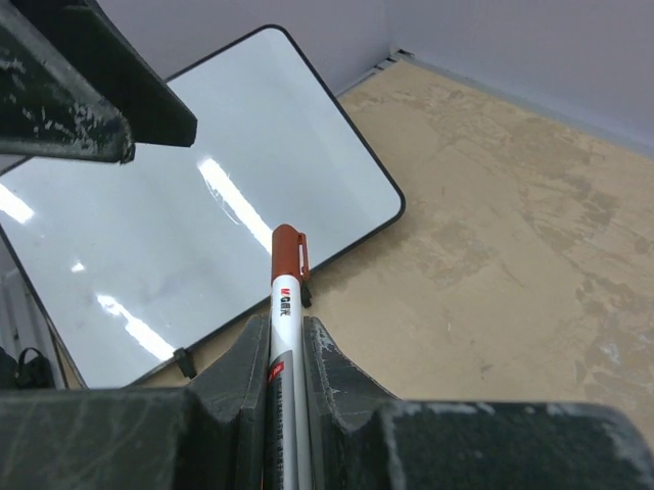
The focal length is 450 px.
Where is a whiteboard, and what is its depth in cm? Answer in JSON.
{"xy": [137, 237], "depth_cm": 50.2}
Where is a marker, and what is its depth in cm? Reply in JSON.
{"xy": [287, 431], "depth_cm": 10.0}
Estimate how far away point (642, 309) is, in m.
0.409
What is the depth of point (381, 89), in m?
0.738
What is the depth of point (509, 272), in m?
0.469
